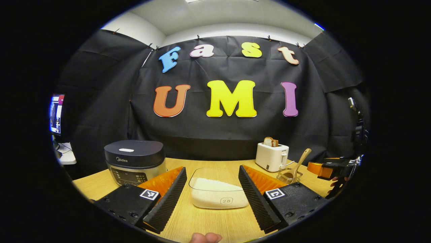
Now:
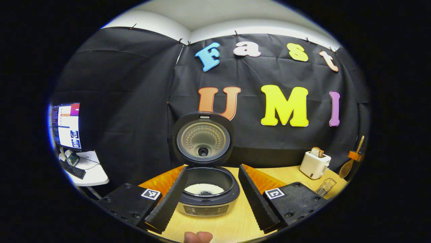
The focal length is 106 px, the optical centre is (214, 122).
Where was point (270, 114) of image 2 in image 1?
[215, 106]
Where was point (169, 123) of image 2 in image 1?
[129, 118]
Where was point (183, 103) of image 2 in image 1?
[142, 100]
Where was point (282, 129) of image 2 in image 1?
[228, 120]
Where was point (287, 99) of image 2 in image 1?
[231, 92]
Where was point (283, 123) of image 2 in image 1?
[229, 114]
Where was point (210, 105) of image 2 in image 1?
[163, 101]
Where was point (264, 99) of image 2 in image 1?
[209, 93]
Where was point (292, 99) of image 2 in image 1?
[237, 91]
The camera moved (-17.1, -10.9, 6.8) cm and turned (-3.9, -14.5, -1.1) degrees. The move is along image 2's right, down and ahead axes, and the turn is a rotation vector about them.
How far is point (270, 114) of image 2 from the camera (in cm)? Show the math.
Match in image 1: (215, 106)
Lens distortion: too large to triangulate
Estimated depth ≈ 60.7 cm
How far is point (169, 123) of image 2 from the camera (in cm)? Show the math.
Match in image 1: (129, 118)
Lens distortion: too large to triangulate
Estimated depth ≈ 81.7 cm
